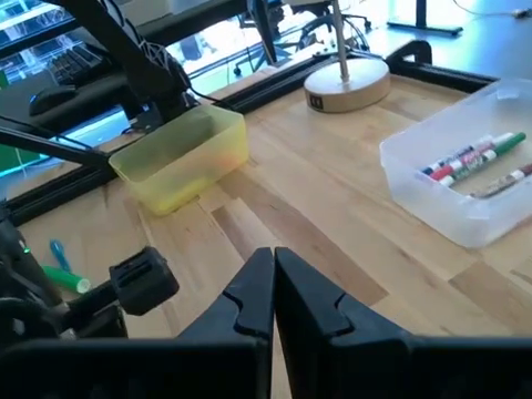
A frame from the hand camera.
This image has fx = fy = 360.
With y growing downward, would a filter keeping objects whose y is smaller than the y of the blue marker at column 55, row 245 keep the green marker at column 507, row 145?
Answer: yes
Treated as a south-up map, would the green marker at column 507, row 145 lie to the south of the blue marker at column 55, row 245?
Answer: yes
If the blue marker at column 55, row 245 should be pushed away from the green marker at column 507, row 145, do the fingers go on its left or right side in the camera image?
Answer: right
If you guide a person facing the camera toward the blue marker at column 55, row 245 by clock directions, with 12 straight ahead, is it closer to 3 o'clock or 9 o'clock?
Answer: 3 o'clock
